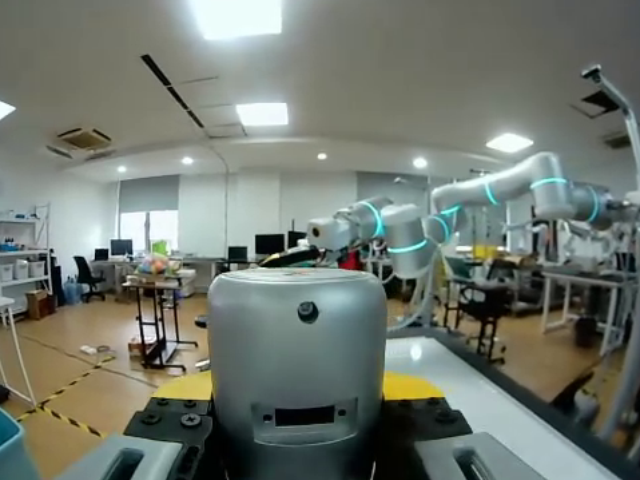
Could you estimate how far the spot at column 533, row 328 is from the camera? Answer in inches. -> 107.0
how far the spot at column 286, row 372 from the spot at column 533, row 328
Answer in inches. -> 156.2
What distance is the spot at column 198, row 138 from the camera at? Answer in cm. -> 375.0
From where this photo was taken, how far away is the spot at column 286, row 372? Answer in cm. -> 6.4
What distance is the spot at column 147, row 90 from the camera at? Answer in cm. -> 216.5
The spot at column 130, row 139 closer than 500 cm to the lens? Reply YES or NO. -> YES
